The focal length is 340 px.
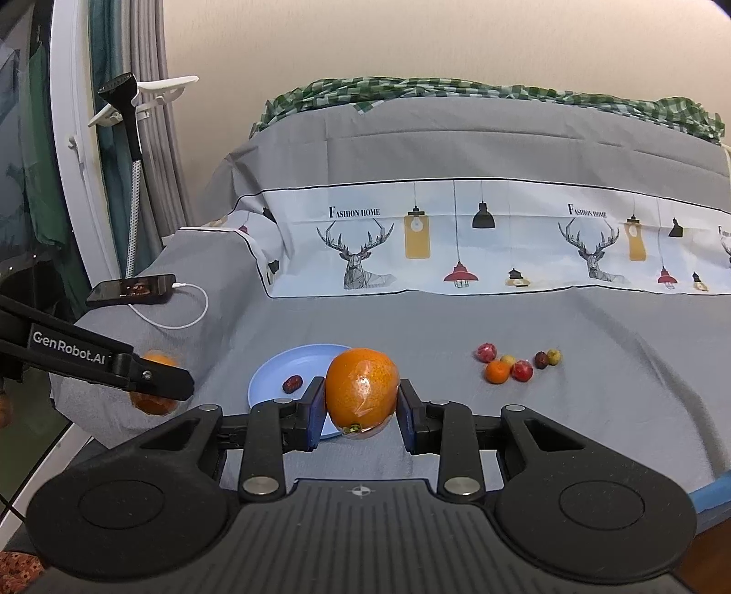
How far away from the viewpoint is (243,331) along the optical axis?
651 mm

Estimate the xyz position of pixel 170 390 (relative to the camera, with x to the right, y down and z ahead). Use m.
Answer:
(-0.081, 0.035, 0.125)

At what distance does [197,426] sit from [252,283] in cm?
66.8

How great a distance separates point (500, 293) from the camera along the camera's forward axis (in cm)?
70.7

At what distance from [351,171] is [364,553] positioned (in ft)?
2.84

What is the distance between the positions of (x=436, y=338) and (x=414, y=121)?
543 mm

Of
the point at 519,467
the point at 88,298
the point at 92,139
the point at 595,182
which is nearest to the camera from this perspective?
the point at 519,467

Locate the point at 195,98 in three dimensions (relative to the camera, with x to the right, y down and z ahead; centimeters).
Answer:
(-59.1, -73.5, 93.7)

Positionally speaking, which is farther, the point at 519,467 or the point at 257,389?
the point at 257,389

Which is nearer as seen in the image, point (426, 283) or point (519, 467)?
point (519, 467)

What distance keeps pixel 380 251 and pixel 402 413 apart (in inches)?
29.11

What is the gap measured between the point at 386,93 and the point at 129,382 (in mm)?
915

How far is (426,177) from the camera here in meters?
0.79

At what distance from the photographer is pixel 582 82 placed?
71.0 centimetres

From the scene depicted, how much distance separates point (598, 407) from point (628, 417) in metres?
0.05

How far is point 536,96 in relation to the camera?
0.75 meters

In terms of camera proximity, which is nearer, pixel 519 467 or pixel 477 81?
pixel 519 467

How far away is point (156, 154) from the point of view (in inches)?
34.14

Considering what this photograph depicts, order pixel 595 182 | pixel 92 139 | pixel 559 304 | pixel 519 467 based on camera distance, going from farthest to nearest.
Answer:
pixel 92 139
pixel 595 182
pixel 559 304
pixel 519 467

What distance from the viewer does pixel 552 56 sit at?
2.285ft

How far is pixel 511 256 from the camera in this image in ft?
2.56

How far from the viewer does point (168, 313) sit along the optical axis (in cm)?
46.7

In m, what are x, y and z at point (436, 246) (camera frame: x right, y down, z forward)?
(0.179, -0.147, 0.811)
